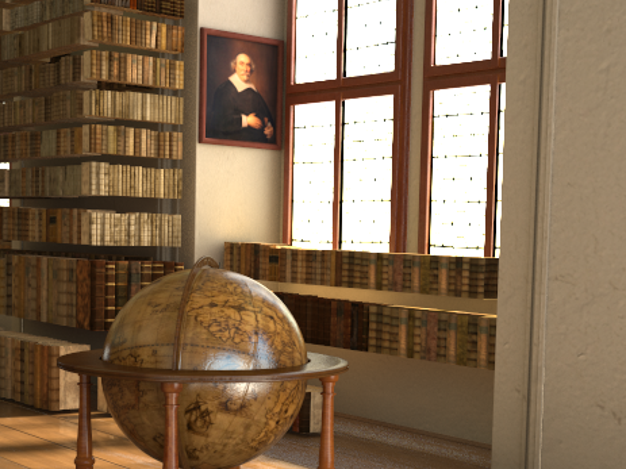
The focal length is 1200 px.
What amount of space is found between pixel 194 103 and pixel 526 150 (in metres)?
4.13

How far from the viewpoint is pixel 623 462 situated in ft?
21.9

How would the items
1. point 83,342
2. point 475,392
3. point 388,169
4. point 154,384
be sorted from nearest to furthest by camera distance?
1. point 154,384
2. point 475,392
3. point 388,169
4. point 83,342

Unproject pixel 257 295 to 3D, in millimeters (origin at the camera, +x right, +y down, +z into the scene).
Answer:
(-238, 266, 5261)

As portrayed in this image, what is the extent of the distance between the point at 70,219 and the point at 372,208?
2.60 m

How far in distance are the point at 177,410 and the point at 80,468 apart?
0.77 m

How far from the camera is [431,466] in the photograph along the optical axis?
805 centimetres

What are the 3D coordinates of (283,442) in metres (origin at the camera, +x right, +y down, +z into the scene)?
(-0.23, 1.55, 8.94)

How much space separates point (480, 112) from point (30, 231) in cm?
449

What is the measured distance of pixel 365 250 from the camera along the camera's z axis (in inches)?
405

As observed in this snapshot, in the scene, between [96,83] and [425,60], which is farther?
[96,83]

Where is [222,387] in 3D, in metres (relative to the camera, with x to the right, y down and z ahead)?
(-0.37, 0.63, 5.00)

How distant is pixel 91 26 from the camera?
10288 mm

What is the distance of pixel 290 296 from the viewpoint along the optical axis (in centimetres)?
1002

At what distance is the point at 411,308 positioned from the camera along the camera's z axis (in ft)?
29.4

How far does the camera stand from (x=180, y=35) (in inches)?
422

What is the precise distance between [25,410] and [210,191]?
2470 mm

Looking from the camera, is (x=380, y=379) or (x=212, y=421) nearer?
(x=212, y=421)

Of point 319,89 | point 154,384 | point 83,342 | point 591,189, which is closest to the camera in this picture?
point 154,384

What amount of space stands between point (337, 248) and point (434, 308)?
130cm

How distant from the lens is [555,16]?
23.7 feet

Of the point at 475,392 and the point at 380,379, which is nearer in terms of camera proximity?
the point at 475,392

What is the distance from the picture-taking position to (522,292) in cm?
752
